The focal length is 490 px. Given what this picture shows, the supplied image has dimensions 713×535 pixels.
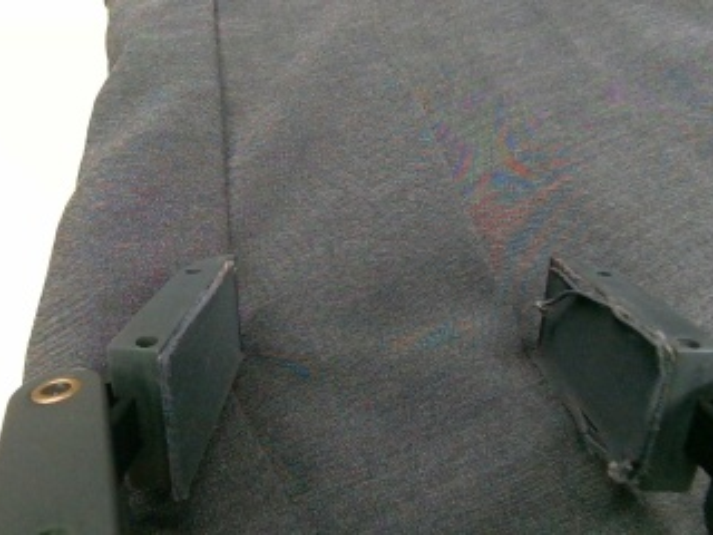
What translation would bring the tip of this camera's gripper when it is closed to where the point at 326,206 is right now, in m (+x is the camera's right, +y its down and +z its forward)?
(-0.016, -0.017, 0.008)

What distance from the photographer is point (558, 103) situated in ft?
0.464

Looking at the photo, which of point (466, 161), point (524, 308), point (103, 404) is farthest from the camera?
point (466, 161)

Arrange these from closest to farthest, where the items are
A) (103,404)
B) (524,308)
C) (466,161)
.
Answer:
1. (103,404)
2. (524,308)
3. (466,161)

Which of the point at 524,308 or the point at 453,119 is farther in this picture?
the point at 453,119

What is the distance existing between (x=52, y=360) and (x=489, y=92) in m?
0.129

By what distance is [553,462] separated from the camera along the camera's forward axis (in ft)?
0.269

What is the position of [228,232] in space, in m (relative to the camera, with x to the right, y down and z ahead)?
(-0.029, -0.008, 0.108)

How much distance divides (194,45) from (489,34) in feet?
0.306

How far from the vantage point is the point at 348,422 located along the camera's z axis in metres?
0.093

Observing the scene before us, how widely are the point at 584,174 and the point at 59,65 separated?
6.48 inches

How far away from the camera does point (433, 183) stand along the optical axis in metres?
0.125

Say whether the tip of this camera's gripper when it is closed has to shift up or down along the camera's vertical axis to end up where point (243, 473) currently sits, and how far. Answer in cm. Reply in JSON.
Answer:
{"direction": "down", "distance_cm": 3.3}

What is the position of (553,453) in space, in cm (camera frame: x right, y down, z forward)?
(3.4, 3.2, 8.3)

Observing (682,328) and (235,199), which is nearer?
(682,328)

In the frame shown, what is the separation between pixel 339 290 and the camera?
107mm

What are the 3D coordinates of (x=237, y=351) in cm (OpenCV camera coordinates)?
(-2.2, 1.5, 8.7)

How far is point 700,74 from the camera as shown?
0.148m

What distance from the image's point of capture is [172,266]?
0.093 m

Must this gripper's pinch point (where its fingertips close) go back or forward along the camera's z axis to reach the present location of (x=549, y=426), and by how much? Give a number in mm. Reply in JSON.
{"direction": "back", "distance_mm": 27}

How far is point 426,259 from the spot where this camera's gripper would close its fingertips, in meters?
0.008

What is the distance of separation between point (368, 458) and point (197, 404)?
1.44 inches

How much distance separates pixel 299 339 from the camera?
0.097 m

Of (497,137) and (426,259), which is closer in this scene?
(426,259)

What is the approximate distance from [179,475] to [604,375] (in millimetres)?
66

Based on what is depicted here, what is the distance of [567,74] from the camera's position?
148mm

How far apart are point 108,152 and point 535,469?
11.3 centimetres
